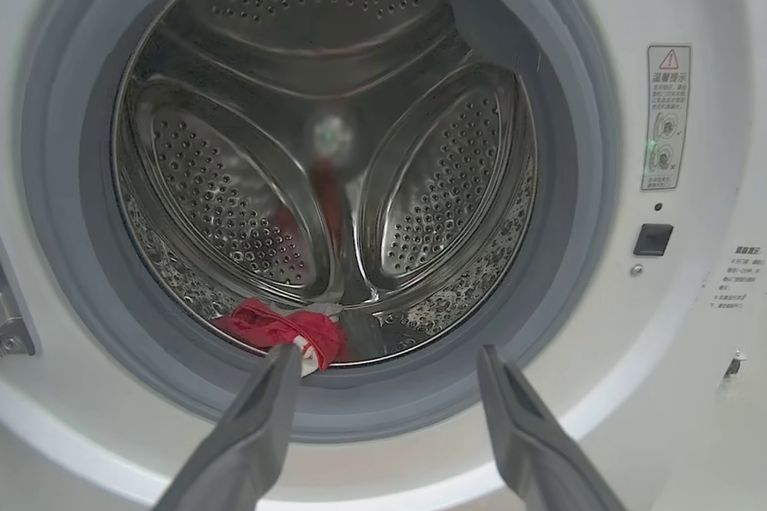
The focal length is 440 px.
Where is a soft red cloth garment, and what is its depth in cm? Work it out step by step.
Location: (257, 325)
Opposite edges: (233, 311), (342, 349)
Size in pixels = √((342 - 233)² + (349 - 311)²) = 115 px
Physical size ≈ 9.9 cm
Depth = focal length · physical size / size in pixels = 440 · 9.9 / 115 = 37.9 cm
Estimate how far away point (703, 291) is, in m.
0.273
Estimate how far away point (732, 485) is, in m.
0.676
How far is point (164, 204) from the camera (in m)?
0.540
